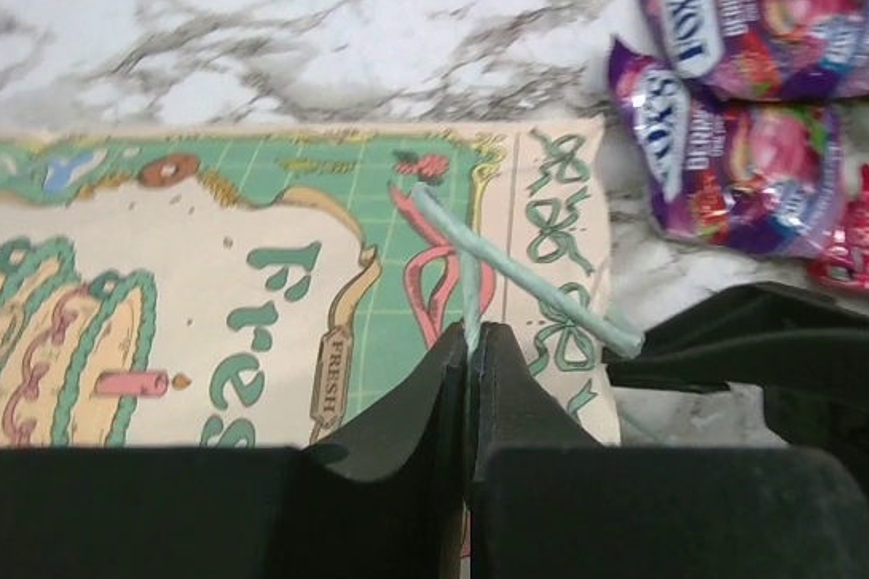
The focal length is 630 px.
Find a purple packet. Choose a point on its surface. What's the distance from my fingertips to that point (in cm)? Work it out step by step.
Where the fingertips would meet: at (476, 337), depth ≈ 14.9 cm
Purple packet: at (743, 174), depth ≈ 36.6 cm
Forward = object depth - fingertip depth = 36.6 - 14.9 = 21.7 cm
Right of the fingertips ≈ 14.7 cm
Down from the fingertips ≈ -6.8 cm
Total distance = sqrt(forward^2 + right^2 + down^2) = sqrt(21.7^2 + 14.7^2 + (-6.8)^2) = 27.1 cm
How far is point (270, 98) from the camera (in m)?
0.39
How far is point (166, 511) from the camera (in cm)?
3.1
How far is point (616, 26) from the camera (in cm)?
44.4
